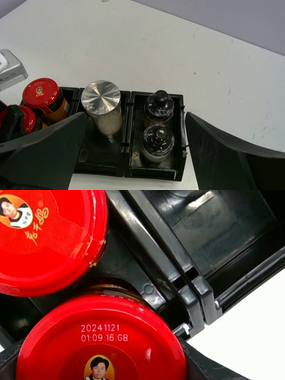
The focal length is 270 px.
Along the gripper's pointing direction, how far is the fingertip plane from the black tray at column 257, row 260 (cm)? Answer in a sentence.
The approach depth from the fingertips to the black tray at column 257, row 260 is about 8.4 cm.

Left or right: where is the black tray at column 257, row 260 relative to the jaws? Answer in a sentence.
Relative to my fingers, the black tray at column 257, row 260 is on my right.

